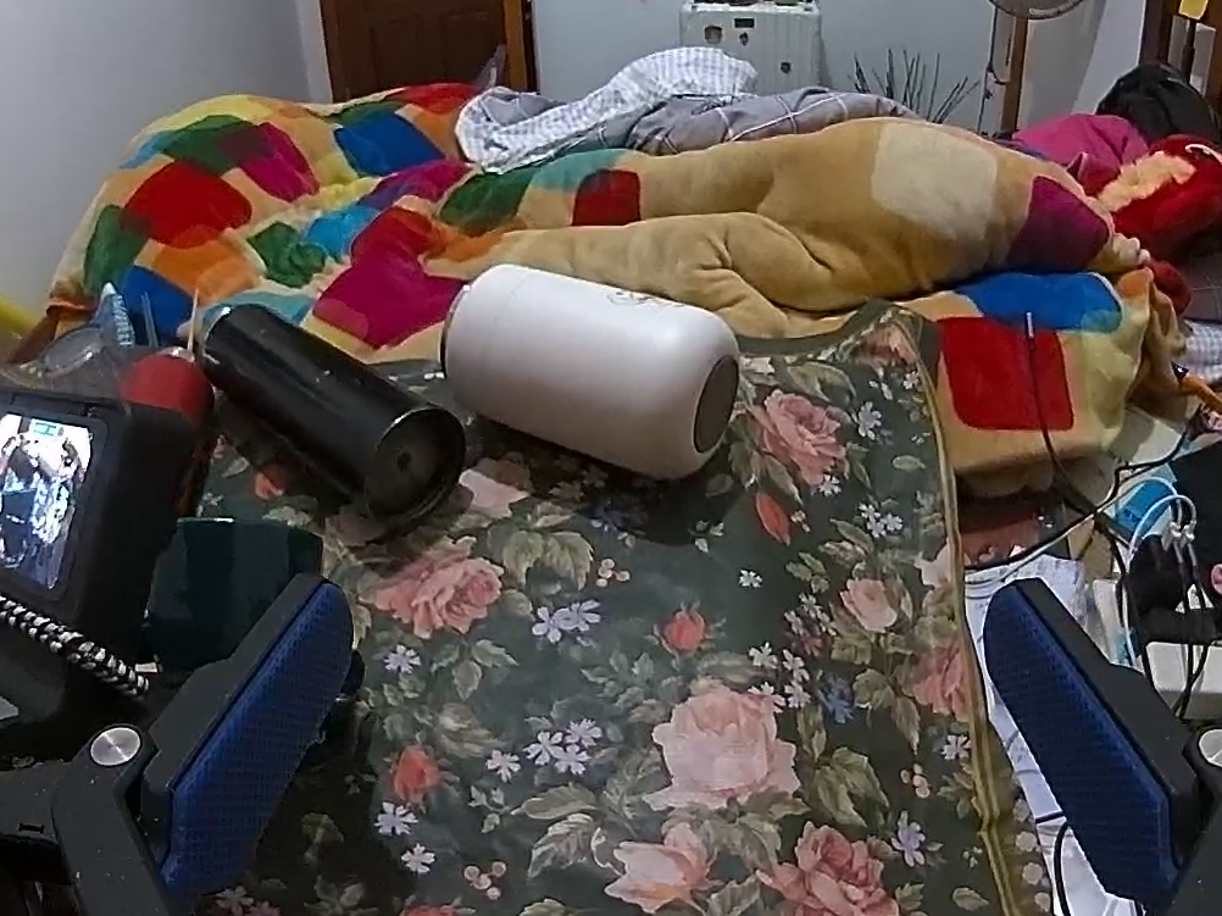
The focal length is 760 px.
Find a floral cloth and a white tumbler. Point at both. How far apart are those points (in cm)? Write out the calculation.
Floral cloth: pixel (667, 843), depth ≈ 22.7 cm
White tumbler: pixel (612, 376), depth ≈ 33.5 cm
Difference in the image plane ≈ 16.4 cm
Depth difference = 33.5 - 22.7 = 10.8 cm
Distance = sqrt(difference in the image plane^2 + depth difference^2) = sqrt(16.4^2 + 10.8^2) = 19.6 cm
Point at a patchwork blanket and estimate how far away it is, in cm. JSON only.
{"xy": [1046, 288], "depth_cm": 63.2}
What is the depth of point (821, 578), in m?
0.357
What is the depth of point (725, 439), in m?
0.396
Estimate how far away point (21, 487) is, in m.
0.146
